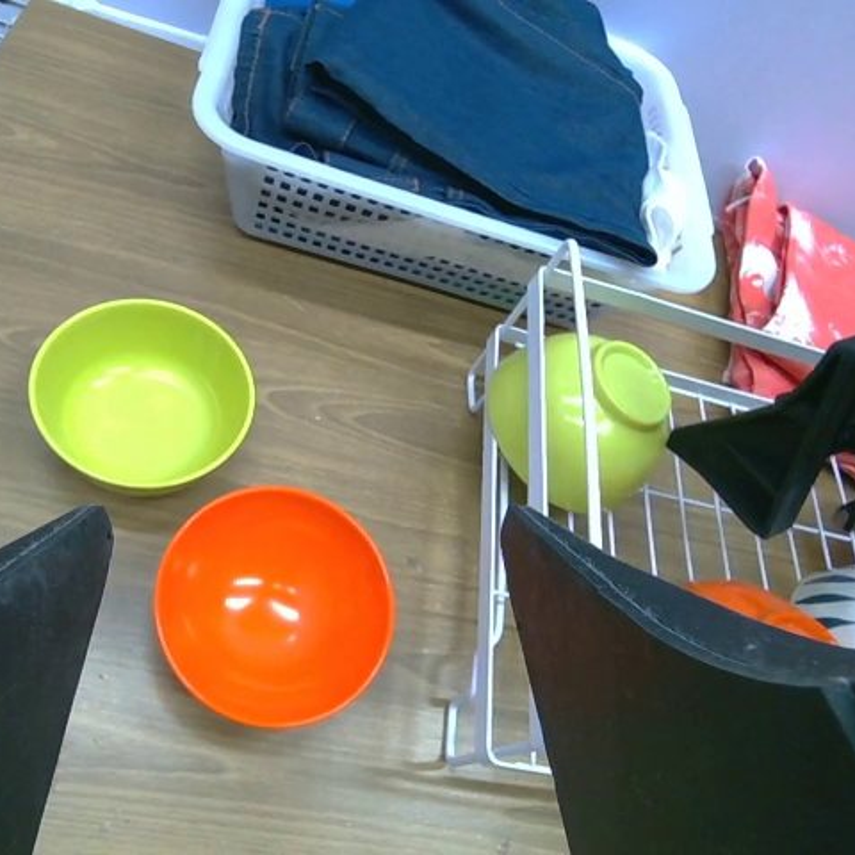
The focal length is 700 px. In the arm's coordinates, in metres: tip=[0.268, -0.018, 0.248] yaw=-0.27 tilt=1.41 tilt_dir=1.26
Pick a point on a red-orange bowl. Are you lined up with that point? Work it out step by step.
Red-orange bowl: pixel (276, 606)
Going straight down, the gripper lands at: (207, 684)
Offset right in the image ≈ 0.035 m
Offset up in the image ≈ 0.044 m
Image right, in the arm's axes = (cos(yaw), sin(yaw)) = (cos(-0.27), sin(-0.27)) = (0.964, -0.267)
Image up, in the arm's axes = (-sin(yaw), cos(yaw)) = (0.267, 0.964)
Move = offset right * image right + offset up * image up = 0.035 * (0.964, -0.267) + 0.044 * (0.267, 0.964) = (0.045, 0.033) m
New position = tip + move = (0.268, -0.018) + (0.045, 0.033) = (0.313, 0.015) m
Length of the move = sqrt(0.045^2 + 0.033^2) = 0.056 m
Lined up (within 0.02 m)? 0.056 >= 0.02, so no
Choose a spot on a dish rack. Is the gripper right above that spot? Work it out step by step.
Dish rack: pixel (675, 529)
Going straight down, the gripper lands at: (207, 684)
Offset right in the image ≈ 0.314 m
Offset up in the image ≈ 0.124 m
Image right, in the arm's axes = (cos(yaw), sin(yaw)) = (cos(-0.27), sin(-0.27)) = (0.964, -0.267)
Image up, in the arm's axes = (-sin(yaw), cos(yaw)) = (0.267, 0.964)
Move = offset right * image right + offset up * image up = 0.314 * (0.964, -0.267) + 0.124 * (0.267, 0.964) = (0.336, 0.036) m
New position = tip + move = (0.268, -0.018) + (0.336, 0.036) = (0.604, 0.018) m
Length of the move = sqrt(0.336^2 + 0.036^2) = 0.338 m
Lined up (within 0.02 m)? 0.338 >= 0.02, so no
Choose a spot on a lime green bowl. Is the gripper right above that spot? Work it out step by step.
Lime green bowl: pixel (141, 387)
Going straight down, the gripper lands at: (207, 684)
Offset right in the image ≈ -0.049 m
Offset up in the image ≈ 0.168 m
Image right, in the arm's axes = (cos(yaw), sin(yaw)) = (cos(-0.27), sin(-0.27)) = (0.964, -0.267)
Image up, in the arm's axes = (-sin(yaw), cos(yaw)) = (0.267, 0.964)
Move = offset right * image right + offset up * image up = -0.049 * (0.964, -0.267) + 0.168 * (0.267, 0.964) = (-0.002, 0.175) m
New position = tip + move = (0.268, -0.018) + (-0.002, 0.175) = (0.266, 0.157) m
Length of the move = sqrt((-0.002)^2 + 0.175^2) = 0.175 m
Lined up (within 0.02 m)? 0.175 >= 0.02, so no
